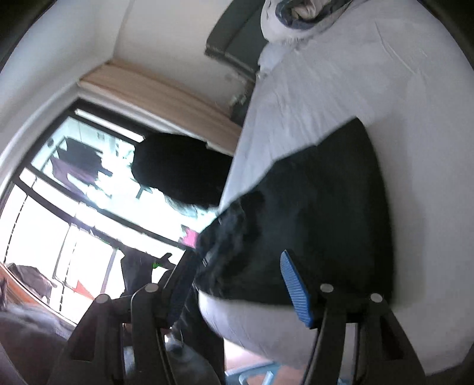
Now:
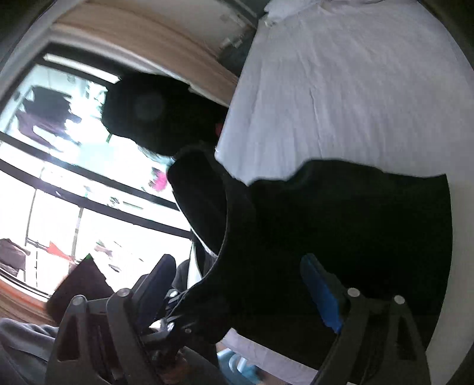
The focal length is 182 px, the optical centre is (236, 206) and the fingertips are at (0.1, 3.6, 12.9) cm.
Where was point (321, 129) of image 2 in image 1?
[285, 143]
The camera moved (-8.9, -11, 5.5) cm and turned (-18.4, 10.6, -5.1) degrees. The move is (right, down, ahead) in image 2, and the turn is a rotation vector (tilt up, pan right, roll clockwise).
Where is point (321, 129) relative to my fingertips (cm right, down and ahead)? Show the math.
Same point in image 1: (285, 143)
Lens distortion: too large to triangulate
Estimated depth ≈ 27.2 cm
Right of the camera ≈ 14.7 cm
Down from the camera ≈ -13.3 cm
Offset = (right, down, depth) - fingertips = (14.7, -13.3, 27.2) - (0.1, 3.6, 12.9) = (14.6, -16.9, 14.3) cm
Is that point where the fingertips would close? no
